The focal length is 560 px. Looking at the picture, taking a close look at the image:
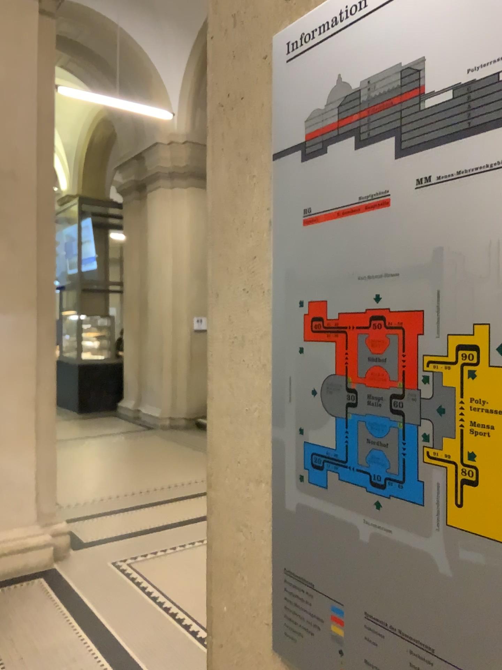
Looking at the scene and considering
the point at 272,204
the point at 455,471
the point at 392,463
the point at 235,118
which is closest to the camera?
the point at 455,471

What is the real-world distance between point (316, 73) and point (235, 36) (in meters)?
0.25

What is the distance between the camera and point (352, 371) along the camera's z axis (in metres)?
0.69

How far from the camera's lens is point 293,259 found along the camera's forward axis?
79cm

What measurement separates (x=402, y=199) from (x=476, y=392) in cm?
23

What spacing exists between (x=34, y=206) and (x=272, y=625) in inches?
143

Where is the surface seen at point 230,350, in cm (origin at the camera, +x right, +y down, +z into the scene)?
(-3, 4, 93)

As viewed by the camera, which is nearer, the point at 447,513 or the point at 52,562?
the point at 447,513

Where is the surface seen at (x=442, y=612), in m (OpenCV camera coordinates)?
(0.20, 0.30, 0.59)

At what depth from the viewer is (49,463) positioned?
4078 millimetres

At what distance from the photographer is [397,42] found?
2.09 feet

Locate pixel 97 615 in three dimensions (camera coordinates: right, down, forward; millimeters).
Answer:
(-873, 1635, 3203)

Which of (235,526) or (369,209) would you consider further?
(235,526)

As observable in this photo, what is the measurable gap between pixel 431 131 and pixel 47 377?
382 cm

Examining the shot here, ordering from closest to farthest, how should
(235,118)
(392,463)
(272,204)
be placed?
(392,463), (272,204), (235,118)

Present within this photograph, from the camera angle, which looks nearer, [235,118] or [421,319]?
[421,319]

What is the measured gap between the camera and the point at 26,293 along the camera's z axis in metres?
3.85

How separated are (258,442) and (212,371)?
16 centimetres

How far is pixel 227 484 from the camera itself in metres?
0.94

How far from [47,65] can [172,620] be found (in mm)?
3793

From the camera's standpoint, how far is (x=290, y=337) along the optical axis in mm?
797

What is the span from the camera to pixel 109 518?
15.3 ft

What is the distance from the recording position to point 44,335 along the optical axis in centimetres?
398
